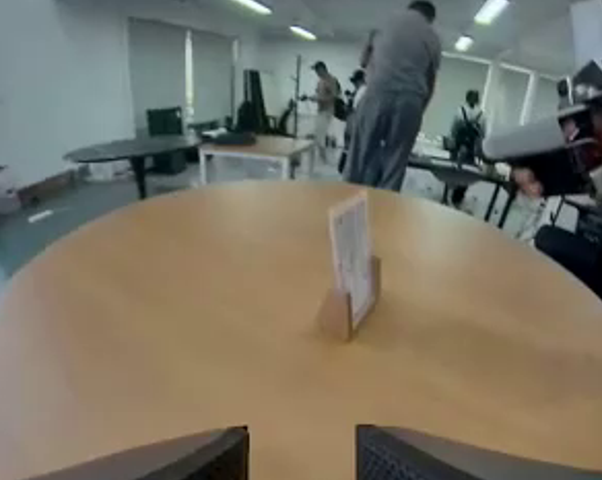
Depth of the point at [163, 42] from the viewer in cm? Just the number.
407

Depth of the point at [211, 174] from the viewer in cm? Just the number.
412

Depth of the point at [466, 73] from the viewer in cm? Just the number.
546

